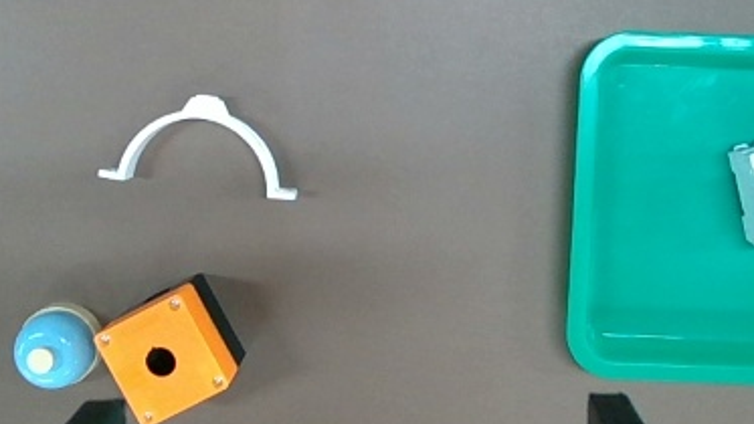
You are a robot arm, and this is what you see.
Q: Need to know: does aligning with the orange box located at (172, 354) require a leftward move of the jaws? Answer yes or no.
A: yes
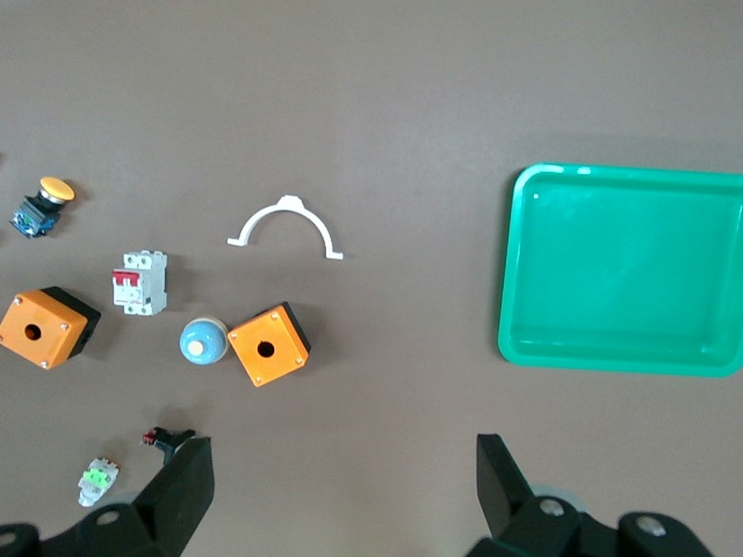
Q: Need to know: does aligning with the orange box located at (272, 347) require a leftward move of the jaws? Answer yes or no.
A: yes
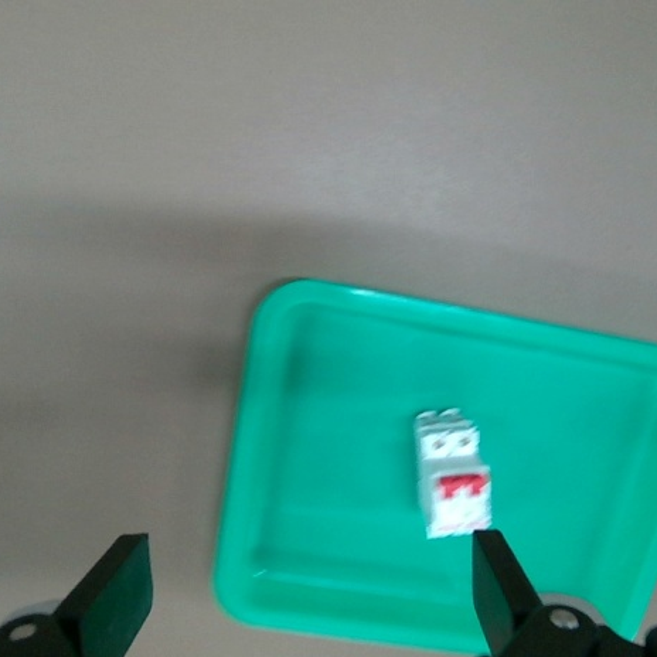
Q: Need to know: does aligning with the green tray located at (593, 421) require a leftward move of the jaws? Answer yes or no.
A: no
